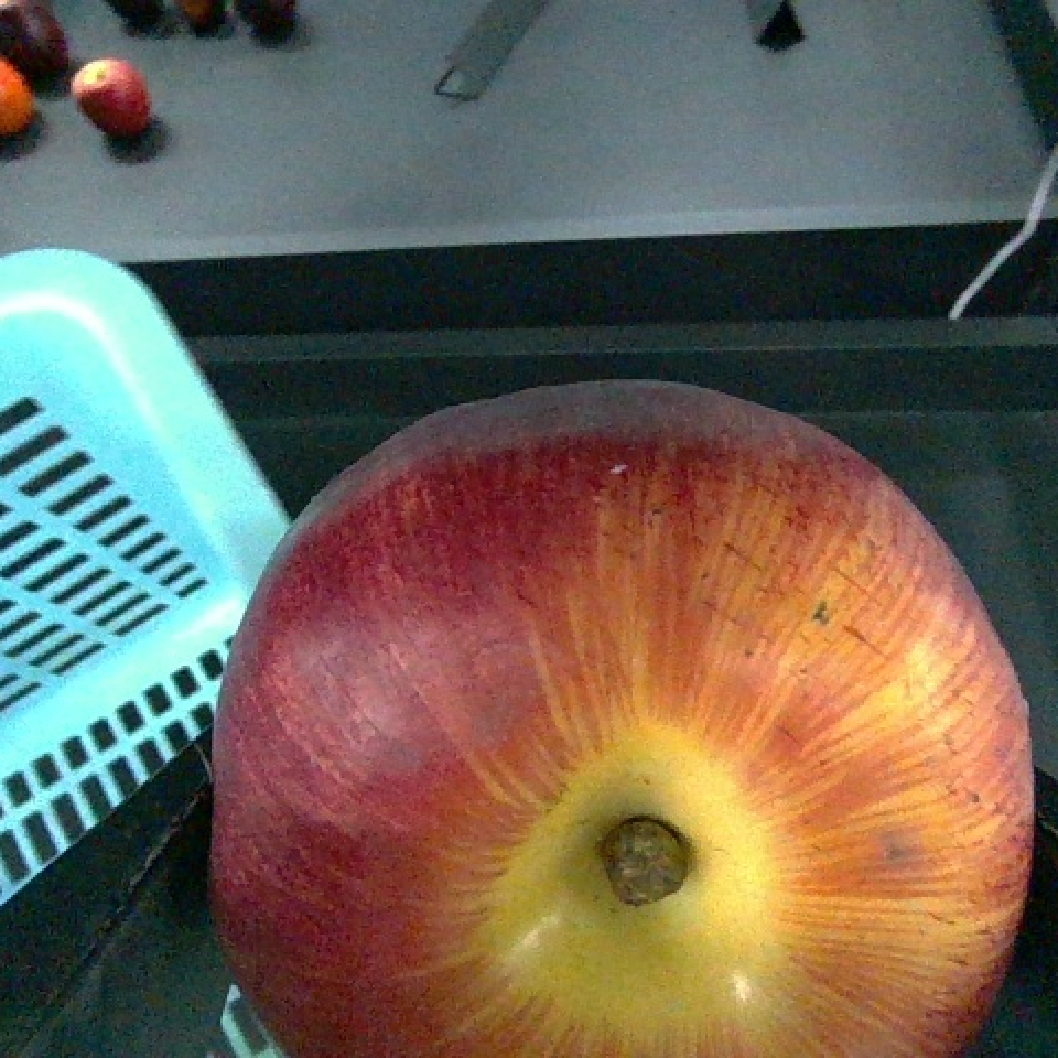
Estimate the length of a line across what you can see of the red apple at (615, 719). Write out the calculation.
Physical size ≈ 6.6 cm
Edge pixels: (217, 719), (1028, 719)
Size in the image = 1028 − 217 = 811 px
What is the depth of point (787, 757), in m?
0.062
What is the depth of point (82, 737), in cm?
37.5
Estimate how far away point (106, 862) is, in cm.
6.9
